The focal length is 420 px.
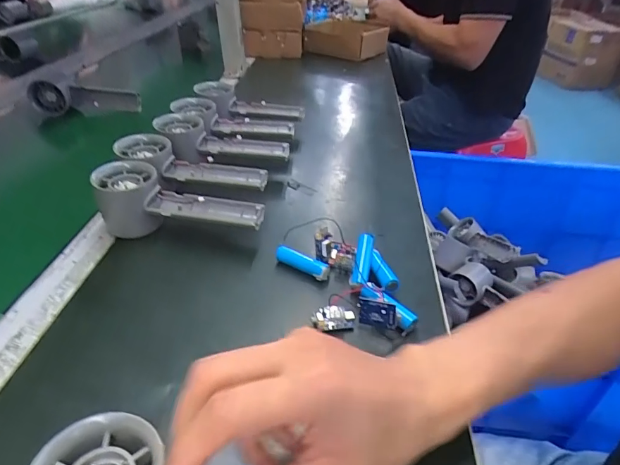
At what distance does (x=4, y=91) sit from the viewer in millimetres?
911

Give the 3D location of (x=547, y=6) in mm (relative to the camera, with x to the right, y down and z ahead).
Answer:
(608, -579, 1083)

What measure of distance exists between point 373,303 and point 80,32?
1611 mm

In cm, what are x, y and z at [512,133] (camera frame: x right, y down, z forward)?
(61.9, -30.2, 129.0)

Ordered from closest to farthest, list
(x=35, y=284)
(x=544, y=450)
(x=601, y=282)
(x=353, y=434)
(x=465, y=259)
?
(x=353, y=434) < (x=601, y=282) < (x=35, y=284) < (x=544, y=450) < (x=465, y=259)

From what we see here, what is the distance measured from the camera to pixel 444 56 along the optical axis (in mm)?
1086

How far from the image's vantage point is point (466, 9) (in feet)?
3.457

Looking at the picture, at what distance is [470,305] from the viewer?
0.672 meters

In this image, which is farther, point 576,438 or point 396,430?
point 576,438

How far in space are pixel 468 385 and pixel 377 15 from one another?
3.848ft

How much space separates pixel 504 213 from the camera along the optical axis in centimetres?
87.8

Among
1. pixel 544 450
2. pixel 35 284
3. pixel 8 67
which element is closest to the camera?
pixel 35 284

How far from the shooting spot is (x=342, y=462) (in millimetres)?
184

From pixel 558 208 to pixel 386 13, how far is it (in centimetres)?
70.9

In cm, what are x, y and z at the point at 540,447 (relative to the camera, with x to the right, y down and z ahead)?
(25.2, 23.5, 46.0)

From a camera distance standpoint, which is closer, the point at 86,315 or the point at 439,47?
the point at 86,315

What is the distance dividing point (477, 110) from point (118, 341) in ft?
3.700

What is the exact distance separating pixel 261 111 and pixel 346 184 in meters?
0.186

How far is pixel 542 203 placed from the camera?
867 mm

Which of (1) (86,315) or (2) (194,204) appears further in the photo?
(2) (194,204)

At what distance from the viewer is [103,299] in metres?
0.349

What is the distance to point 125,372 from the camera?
30.7cm

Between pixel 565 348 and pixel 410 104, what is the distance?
1.004 meters
